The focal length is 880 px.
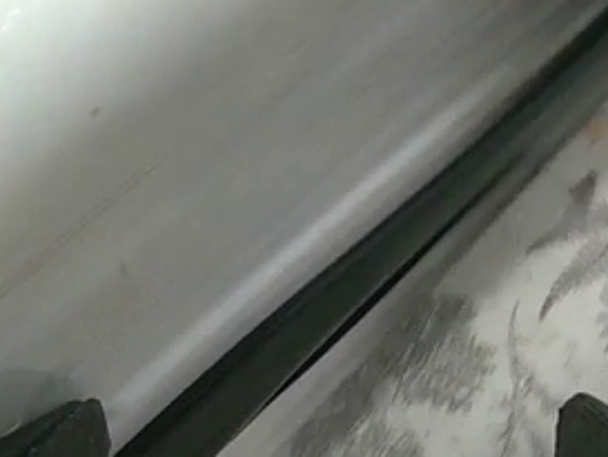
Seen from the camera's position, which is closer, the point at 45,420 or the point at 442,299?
the point at 45,420

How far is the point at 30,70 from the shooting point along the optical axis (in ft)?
0.38

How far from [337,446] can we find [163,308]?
17.2 cm

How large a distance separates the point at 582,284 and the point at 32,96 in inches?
10.37

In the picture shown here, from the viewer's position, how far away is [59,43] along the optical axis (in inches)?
4.61

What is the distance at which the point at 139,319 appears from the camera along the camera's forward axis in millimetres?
146

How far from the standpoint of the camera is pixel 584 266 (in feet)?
1.11

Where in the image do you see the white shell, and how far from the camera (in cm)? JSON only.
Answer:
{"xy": [52, 99], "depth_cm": 11.8}

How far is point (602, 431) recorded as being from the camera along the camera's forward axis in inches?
4.76

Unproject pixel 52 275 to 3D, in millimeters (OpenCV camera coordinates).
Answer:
(-37, 7, 129)

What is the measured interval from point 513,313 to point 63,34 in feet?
0.81

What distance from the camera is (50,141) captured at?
0.392ft

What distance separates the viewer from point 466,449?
0.30 metres

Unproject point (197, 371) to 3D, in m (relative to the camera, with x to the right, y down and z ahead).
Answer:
(-0.020, 0.027, 0.162)

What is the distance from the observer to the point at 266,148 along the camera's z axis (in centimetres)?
14.9
